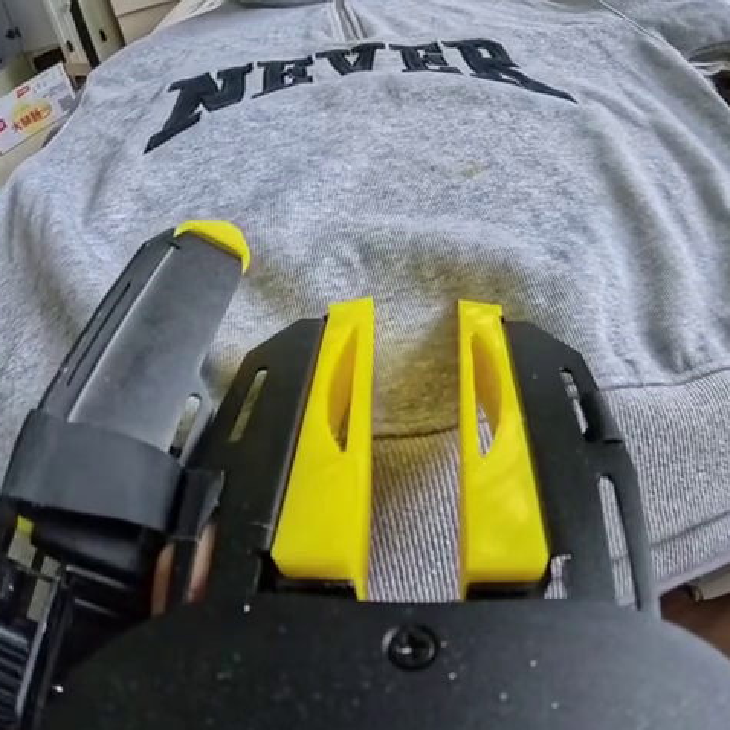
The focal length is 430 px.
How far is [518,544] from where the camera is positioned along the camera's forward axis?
0.063 m

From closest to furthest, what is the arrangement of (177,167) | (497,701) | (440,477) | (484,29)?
(497,701) < (440,477) < (177,167) < (484,29)

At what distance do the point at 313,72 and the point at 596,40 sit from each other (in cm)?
31.4

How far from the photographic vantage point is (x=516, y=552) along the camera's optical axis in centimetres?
6.1

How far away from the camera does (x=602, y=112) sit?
0.909ft

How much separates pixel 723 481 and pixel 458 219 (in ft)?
0.608

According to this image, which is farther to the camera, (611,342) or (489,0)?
(489,0)

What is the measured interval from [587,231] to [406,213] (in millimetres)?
102

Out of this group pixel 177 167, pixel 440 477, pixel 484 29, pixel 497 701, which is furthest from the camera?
pixel 484 29

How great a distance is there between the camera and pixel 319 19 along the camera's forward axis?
41.8cm

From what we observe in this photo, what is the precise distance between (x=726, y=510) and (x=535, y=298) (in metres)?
0.129

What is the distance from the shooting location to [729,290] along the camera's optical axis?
0.184 meters

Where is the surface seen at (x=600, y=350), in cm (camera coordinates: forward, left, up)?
(15.9, -9.6, 0.4)

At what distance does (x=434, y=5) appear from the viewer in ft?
1.411

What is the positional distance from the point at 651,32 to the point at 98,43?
7.230 feet

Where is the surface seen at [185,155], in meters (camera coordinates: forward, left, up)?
(0.267, 0.130, 0.143)

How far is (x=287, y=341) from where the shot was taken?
0.105m

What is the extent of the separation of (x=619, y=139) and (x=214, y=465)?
0.336 metres

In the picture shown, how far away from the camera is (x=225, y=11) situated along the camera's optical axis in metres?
0.474

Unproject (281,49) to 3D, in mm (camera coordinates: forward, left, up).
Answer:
(372, 97, 324)

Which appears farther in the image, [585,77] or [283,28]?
[283,28]

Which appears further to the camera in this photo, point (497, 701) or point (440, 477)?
point (440, 477)

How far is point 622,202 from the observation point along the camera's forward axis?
22.2 cm
